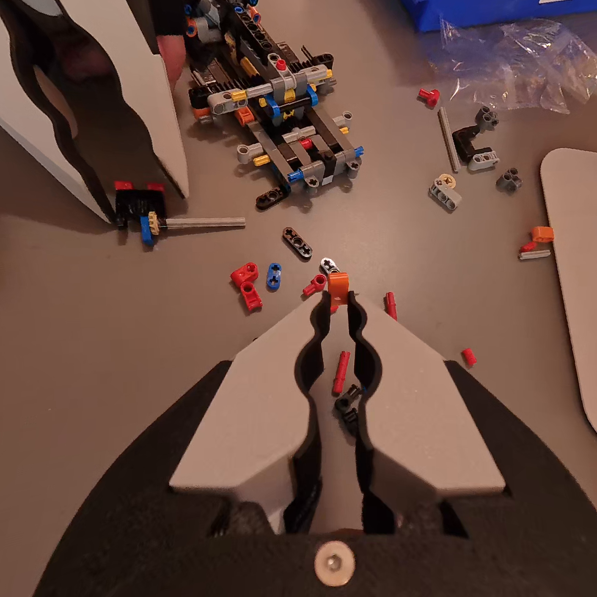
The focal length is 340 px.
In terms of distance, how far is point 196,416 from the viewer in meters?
0.08

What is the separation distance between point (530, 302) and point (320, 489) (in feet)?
0.59

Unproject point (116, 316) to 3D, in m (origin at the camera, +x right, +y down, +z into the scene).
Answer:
(-0.095, 0.012, 0.195)

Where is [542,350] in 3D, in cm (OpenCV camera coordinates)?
(15.9, 3.5, 20.1)

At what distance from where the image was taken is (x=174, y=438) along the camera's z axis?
7.4cm

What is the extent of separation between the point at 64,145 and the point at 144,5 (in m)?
0.07

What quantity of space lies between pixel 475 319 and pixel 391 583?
0.637 feet

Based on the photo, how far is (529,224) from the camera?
235mm

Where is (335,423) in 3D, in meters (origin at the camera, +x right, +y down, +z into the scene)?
(0.021, 0.070, 0.180)

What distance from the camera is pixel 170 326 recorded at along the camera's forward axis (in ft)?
0.64

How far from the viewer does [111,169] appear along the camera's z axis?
0.23 metres

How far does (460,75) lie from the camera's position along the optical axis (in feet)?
0.91

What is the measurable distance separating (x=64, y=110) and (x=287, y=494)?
0.25 m

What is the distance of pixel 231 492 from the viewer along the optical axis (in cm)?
6.2

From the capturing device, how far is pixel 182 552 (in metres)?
0.05

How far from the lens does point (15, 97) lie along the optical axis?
178 mm

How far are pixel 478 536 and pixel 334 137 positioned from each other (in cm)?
23.7
